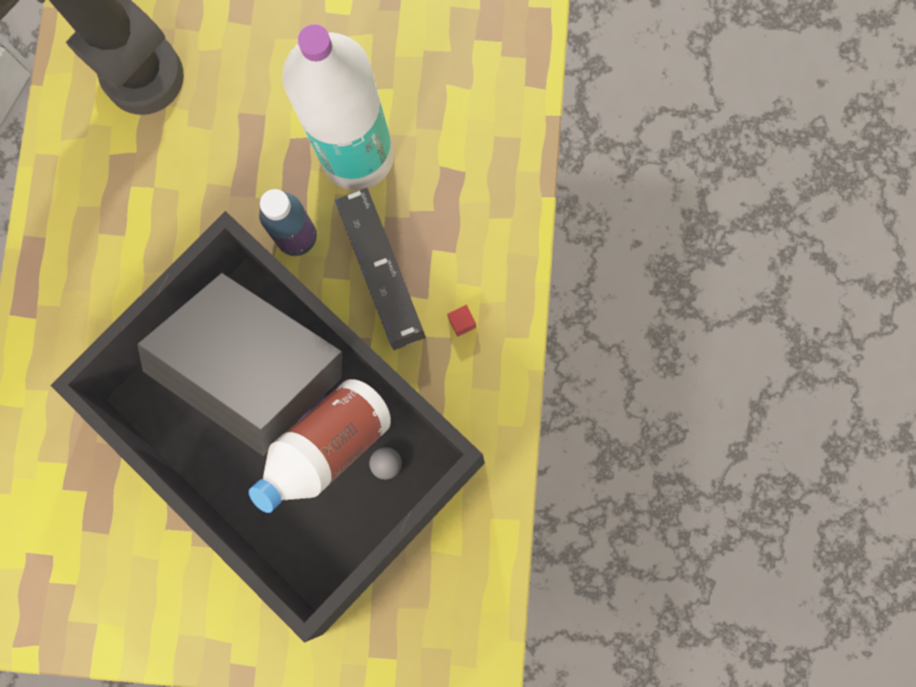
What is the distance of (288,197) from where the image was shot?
125.3cm

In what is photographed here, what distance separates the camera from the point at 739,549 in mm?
2022

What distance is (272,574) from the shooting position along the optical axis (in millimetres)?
1242

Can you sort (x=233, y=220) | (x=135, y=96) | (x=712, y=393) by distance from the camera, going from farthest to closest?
(x=712, y=393) → (x=135, y=96) → (x=233, y=220)

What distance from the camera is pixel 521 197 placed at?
135.3cm

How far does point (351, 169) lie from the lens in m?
1.291

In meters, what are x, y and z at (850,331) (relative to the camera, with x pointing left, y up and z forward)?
(-0.708, 0.022, 2.083)

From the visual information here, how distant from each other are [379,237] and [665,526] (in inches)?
38.06

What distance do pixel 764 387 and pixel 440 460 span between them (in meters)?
0.962

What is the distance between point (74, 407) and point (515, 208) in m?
0.539

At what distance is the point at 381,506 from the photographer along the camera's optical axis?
4.238 ft

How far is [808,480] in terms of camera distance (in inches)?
80.24

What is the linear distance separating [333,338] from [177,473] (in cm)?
23.1

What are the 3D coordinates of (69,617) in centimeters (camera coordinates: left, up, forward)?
(43.3, -30.6, 128.7)

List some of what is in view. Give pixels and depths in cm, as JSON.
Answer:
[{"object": "block", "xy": [462, 320], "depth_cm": 130.4}, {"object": "ball", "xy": [385, 463], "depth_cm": 126.5}]

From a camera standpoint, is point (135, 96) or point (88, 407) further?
point (135, 96)

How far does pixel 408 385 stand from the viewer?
47.10 inches

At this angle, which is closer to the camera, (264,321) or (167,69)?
(264,321)
